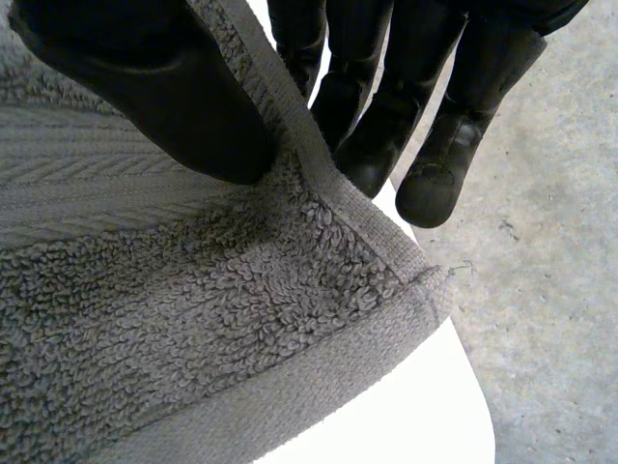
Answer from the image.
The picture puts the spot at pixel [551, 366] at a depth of 0.454 m.
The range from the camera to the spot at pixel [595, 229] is 0.412 m.
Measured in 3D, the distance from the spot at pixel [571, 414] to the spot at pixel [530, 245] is 0.210 m.
